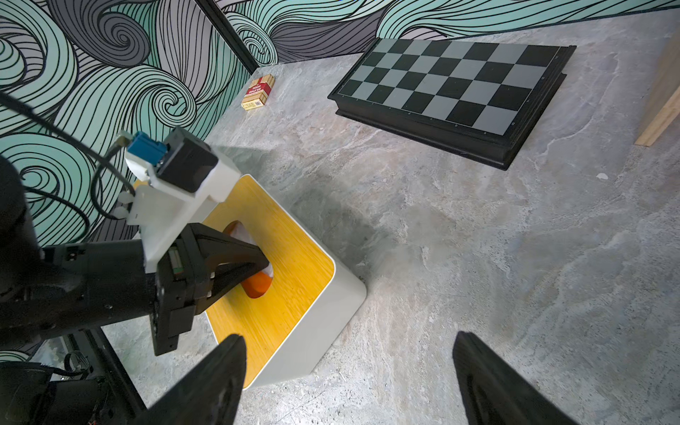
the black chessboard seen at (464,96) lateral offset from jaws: 15 centimeters to the right
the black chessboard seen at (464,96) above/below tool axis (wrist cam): 7 centimeters up
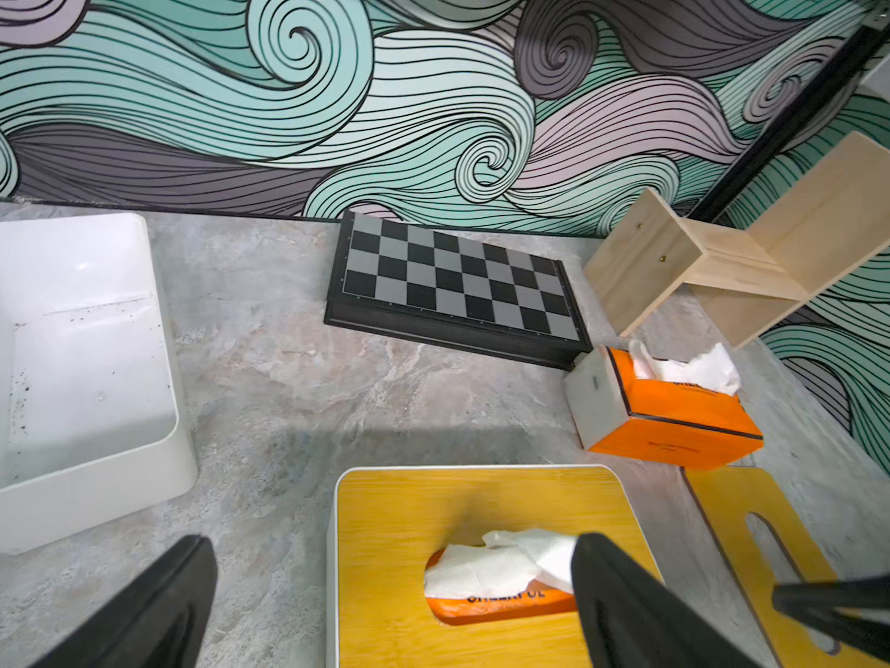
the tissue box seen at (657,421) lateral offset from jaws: 25 centimeters to the right
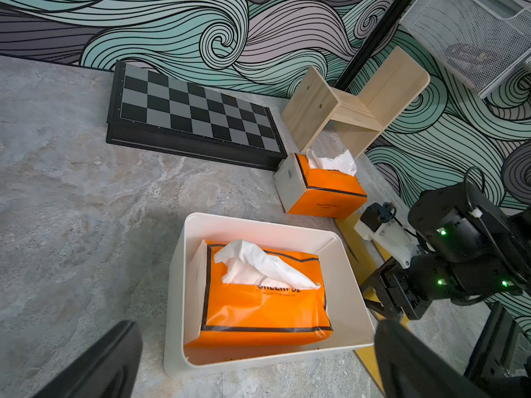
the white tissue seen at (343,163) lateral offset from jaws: 16 centimeters to the right
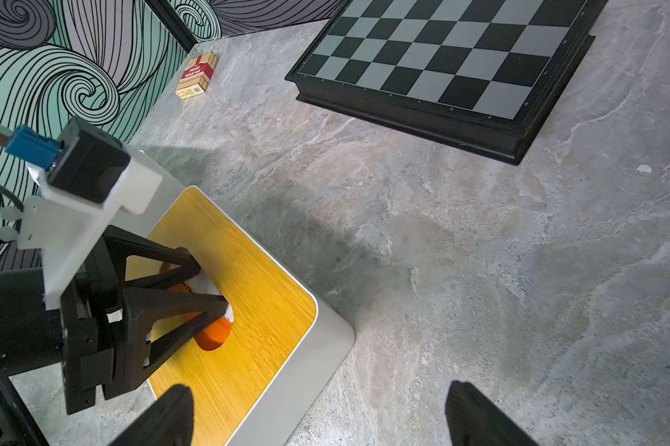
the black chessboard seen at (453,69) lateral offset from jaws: 14 centimeters to the right
